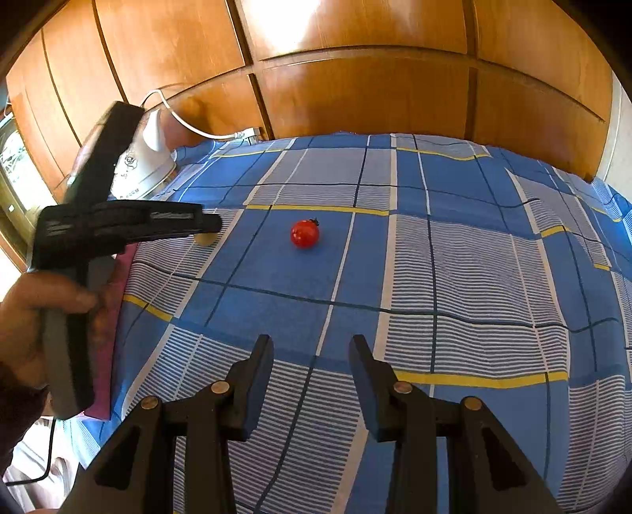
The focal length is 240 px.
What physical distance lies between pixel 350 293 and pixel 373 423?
118 millimetres

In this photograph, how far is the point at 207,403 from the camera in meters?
0.065

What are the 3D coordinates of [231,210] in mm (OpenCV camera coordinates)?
(-98, -80, 279)

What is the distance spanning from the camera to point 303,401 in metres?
0.137

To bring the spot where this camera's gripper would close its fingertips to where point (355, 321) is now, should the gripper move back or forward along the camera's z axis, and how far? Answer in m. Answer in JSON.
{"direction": "forward", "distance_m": 0.038}

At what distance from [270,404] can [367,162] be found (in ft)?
0.982

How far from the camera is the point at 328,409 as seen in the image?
5.19 inches

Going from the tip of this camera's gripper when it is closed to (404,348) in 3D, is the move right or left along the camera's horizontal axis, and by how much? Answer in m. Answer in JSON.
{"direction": "right", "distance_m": 0.060}

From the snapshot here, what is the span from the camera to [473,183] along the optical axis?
0.783 feet

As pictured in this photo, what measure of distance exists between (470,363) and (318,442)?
109 millimetres

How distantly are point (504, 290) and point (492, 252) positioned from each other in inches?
1.69

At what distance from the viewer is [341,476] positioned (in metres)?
0.103

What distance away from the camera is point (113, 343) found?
0.585 feet

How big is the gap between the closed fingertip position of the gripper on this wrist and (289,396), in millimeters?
44

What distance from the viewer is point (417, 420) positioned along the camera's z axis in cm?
6.1

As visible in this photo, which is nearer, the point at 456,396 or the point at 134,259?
the point at 456,396

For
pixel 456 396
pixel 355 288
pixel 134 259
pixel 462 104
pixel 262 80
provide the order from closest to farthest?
pixel 456 396, pixel 355 288, pixel 134 259, pixel 462 104, pixel 262 80

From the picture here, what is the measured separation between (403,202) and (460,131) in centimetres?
26.5

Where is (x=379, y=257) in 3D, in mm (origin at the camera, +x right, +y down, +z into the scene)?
(57, -15, 198)

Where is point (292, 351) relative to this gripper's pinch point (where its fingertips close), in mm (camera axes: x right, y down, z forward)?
(-14, 15, 32)

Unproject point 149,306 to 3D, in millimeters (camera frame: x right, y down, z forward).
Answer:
(-162, 30, 203)

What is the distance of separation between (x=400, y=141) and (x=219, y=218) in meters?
0.294

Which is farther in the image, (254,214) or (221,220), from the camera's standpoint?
(254,214)

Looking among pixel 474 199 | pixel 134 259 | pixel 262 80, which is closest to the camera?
pixel 474 199

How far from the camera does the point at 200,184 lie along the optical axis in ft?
1.109

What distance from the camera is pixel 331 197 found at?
25.8 cm

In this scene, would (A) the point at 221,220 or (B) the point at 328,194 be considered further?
(B) the point at 328,194
